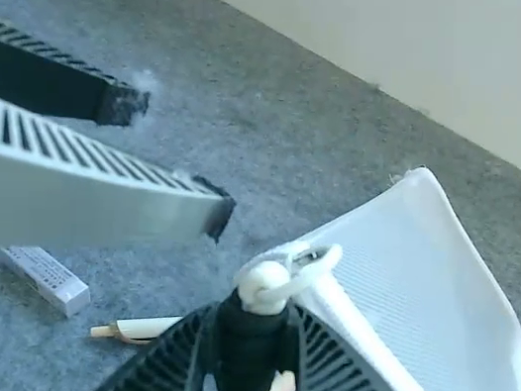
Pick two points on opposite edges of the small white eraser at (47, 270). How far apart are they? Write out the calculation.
Physical size ≈ 1.6 cm
Opposite edges: (36, 285), (55, 261)
Apparent size = sqrt((55 - 36)^2 + (285 - 261)^2) = 31 px
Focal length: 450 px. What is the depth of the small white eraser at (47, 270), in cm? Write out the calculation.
Depth = focal length * physical size / apparent size = 450 * 1.6 / 31 = 23.2 cm
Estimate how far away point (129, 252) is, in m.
0.281
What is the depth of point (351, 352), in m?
0.103
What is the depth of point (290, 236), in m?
0.319
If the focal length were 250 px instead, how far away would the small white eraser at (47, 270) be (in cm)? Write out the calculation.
Depth = focal length * physical size / apparent size = 250 * 1.6 / 31 = 12.9 cm
